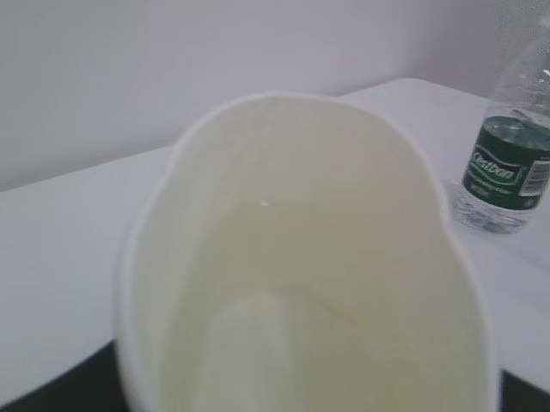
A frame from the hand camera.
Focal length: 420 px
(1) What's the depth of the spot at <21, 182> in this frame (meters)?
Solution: Roughly 0.364 metres.
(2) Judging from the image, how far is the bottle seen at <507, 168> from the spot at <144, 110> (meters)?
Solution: Roughly 0.318 metres.
